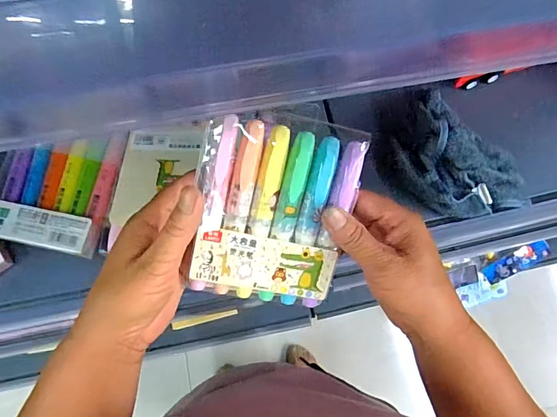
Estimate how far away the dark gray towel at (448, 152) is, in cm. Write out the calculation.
Edge pixels: (381, 96), (504, 211)
Physical size ≈ 19.5 cm
Size in the image = √((504 − 381)² + (211 − 96)²) = 168 px
Focal length ≈ 410 px
Distance from the camera = focal length × physical size ÷ size in the image = 410 × 19.5 ÷ 168 = 47.6 cm
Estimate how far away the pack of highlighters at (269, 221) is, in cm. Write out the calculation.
Edge pixels: (297, 114), (263, 300)
Physical size ≈ 15.0 cm
Size in the image = √((297 − 263)² + (300 − 114)²) = 189 px
Distance from the camera = focal length × physical size ÷ size in the image = 410 × 15.0 ÷ 189 = 32.5 cm
